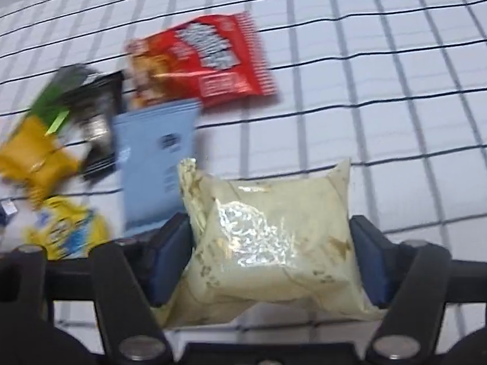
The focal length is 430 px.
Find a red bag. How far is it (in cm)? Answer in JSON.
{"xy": [211, 58], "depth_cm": 30.7}
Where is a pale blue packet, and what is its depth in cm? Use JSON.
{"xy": [153, 137], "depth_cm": 27.2}
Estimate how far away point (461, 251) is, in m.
0.216
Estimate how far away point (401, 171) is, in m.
0.256
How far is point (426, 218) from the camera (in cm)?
23.4
